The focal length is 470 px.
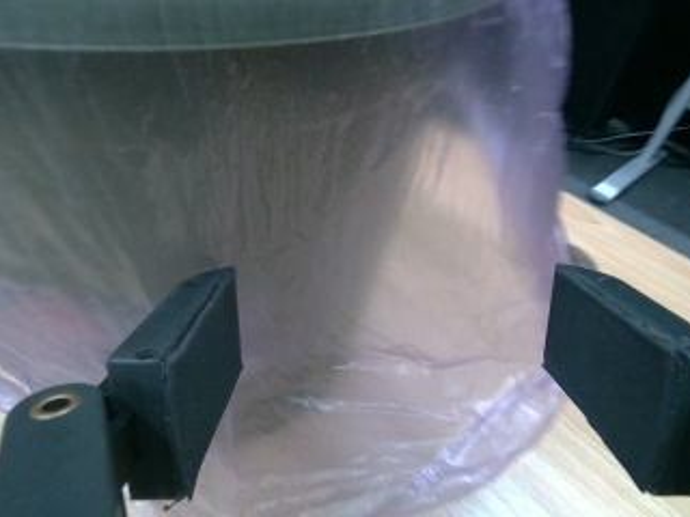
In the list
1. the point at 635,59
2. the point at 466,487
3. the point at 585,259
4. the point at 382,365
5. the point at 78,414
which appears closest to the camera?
the point at 78,414

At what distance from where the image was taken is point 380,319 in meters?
0.26

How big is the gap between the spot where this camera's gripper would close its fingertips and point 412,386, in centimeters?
14.8

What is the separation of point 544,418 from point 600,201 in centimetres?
148.6

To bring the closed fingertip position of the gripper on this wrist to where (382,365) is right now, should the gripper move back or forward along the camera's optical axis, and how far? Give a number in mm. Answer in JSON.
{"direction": "forward", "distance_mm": 138}

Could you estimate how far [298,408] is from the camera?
228 mm

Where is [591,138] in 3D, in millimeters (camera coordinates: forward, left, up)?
(1749, -931, 451)

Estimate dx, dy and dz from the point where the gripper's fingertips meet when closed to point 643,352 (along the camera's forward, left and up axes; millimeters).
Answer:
(-41, -36, -8)

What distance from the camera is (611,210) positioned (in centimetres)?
149.2

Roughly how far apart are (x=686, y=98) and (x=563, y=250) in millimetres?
1580

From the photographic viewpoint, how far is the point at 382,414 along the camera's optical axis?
232mm

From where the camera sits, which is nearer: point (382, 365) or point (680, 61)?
point (382, 365)

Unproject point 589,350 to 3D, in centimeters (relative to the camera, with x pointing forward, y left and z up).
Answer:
(8.5, -4.5, -1.7)

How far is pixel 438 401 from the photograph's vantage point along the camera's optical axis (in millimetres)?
241

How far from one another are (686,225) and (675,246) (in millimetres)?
139

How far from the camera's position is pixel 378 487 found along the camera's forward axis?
20.9 cm

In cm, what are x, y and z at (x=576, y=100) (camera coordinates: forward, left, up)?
(160.9, -80.4, 55.0)

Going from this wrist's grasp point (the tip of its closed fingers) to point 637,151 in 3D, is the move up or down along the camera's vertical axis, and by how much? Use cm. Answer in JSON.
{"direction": "up", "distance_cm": 40.1}

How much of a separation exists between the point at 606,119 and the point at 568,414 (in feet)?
5.61

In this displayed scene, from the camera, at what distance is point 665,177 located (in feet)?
5.45

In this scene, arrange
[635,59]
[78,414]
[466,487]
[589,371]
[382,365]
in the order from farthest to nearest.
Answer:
[635,59] → [382,365] → [466,487] → [589,371] → [78,414]

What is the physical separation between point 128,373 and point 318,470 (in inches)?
6.60

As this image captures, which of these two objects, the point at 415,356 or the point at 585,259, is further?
the point at 585,259

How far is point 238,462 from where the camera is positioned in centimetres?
20.9

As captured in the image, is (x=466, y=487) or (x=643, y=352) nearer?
(x=643, y=352)

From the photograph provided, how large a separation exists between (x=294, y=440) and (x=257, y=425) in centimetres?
1.8

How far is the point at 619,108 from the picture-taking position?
1.66m
